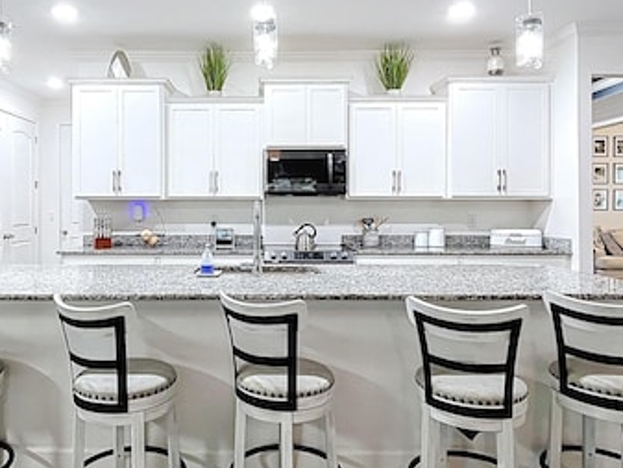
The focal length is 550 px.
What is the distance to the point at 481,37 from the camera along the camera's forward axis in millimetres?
4956

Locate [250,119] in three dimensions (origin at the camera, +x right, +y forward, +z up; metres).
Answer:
(-0.57, 4.91, 1.05)

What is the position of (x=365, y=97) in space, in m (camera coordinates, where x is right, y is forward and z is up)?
(0.47, 5.00, 1.25)

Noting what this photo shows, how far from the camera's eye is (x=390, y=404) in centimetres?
268

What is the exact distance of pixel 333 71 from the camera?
5214 millimetres

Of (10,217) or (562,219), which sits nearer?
(562,219)

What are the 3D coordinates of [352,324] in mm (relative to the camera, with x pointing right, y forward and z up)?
(177, 2621, -412)

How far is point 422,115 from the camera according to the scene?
5047 millimetres

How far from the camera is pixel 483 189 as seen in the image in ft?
16.6

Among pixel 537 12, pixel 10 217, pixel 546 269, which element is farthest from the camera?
pixel 10 217

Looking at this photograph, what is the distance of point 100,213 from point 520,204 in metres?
4.03

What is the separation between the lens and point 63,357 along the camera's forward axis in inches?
99.9

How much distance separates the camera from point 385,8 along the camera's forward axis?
162 inches

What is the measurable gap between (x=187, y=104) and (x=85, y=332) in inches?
125

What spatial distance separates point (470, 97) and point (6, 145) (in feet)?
16.8

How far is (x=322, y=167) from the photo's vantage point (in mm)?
4911

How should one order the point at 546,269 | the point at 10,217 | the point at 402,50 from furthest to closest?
the point at 10,217 → the point at 402,50 → the point at 546,269

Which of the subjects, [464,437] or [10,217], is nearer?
[464,437]

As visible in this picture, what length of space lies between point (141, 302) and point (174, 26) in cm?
281

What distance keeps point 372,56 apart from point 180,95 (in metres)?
1.86

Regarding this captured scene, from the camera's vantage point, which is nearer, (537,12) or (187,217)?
(537,12)

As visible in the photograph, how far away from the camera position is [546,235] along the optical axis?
523 centimetres

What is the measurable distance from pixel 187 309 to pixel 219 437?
62 cm
